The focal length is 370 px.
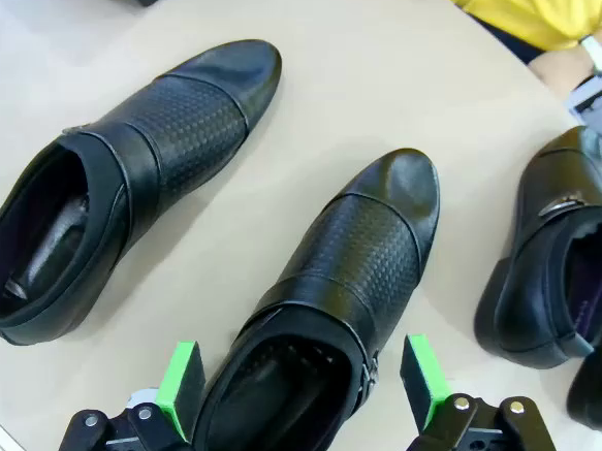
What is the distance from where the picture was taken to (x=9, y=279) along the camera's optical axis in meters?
0.180

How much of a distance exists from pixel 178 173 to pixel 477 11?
416 mm

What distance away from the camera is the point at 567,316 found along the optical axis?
0.195m

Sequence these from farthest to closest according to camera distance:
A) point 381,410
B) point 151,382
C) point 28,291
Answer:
1. point 381,410
2. point 151,382
3. point 28,291

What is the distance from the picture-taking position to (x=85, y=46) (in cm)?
27.0

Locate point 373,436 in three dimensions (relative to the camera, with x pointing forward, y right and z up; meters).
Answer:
(0.249, 0.055, -0.159)

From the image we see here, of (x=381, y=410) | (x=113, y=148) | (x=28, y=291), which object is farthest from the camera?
(x=381, y=410)

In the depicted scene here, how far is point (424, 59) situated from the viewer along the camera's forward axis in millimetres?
321

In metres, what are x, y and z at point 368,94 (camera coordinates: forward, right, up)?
(0.302, 0.057, 0.111)

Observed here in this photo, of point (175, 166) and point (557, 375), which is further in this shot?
point (557, 375)

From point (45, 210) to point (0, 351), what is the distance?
134 mm

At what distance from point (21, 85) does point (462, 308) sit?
0.431m

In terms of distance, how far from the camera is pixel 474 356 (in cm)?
27.4

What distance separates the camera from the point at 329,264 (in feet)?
0.674

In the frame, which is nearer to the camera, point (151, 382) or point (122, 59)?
point (151, 382)

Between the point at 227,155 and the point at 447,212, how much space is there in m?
0.180

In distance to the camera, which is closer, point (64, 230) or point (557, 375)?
point (64, 230)

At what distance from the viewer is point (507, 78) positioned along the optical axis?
33.7cm

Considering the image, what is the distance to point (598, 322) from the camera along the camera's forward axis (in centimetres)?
21.0

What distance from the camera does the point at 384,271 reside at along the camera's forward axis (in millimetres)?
216

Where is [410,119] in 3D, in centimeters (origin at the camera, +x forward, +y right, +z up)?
(30.4, 9.4, 9.2)

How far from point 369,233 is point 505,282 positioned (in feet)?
0.414

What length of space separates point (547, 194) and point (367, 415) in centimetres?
22.8
